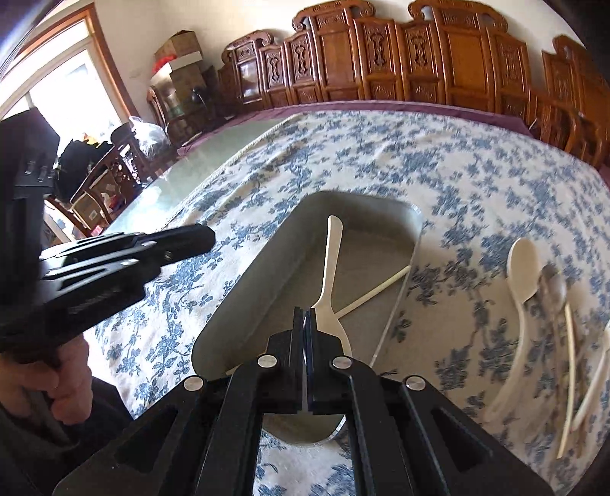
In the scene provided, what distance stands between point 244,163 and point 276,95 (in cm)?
120.3

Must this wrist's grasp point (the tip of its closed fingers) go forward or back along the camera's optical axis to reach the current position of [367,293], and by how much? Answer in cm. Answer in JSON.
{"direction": "forward", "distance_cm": 7.8}

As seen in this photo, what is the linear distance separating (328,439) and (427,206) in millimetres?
267

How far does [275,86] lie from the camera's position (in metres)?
1.265

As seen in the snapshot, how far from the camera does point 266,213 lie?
332mm

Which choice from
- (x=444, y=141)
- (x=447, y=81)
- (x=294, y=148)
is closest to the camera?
(x=444, y=141)

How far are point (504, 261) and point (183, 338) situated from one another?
0.360 metres

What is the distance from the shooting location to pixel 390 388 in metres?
0.069

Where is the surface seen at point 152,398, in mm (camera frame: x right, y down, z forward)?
(-165, 153, 182)

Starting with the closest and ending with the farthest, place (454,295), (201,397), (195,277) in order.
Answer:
1. (201,397)
2. (454,295)
3. (195,277)

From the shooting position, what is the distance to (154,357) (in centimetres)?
21.8

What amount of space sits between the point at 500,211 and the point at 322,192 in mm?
235

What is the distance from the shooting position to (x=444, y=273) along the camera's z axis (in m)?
0.197

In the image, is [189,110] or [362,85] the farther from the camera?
[189,110]

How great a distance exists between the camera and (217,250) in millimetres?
310

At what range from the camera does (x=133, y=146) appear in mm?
986

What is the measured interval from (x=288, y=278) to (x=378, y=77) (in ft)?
4.084

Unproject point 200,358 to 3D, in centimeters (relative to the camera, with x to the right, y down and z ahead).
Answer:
(-7.9, 7.7, 15.6)

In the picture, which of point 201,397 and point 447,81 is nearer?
point 201,397

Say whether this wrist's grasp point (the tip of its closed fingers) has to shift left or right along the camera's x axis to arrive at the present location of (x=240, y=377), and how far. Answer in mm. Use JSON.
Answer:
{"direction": "left", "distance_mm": 22}

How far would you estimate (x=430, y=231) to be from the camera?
234 millimetres

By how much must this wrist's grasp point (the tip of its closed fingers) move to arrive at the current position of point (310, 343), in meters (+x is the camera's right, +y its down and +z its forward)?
(0.002, -0.001, -0.036)

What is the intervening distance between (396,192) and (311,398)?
11.29 inches

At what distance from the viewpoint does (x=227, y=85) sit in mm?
1441

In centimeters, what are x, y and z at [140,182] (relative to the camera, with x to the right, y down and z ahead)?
(-104.0, -47.9, 117.3)

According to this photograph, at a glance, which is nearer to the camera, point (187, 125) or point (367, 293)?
point (367, 293)

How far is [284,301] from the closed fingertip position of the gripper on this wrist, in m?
0.100
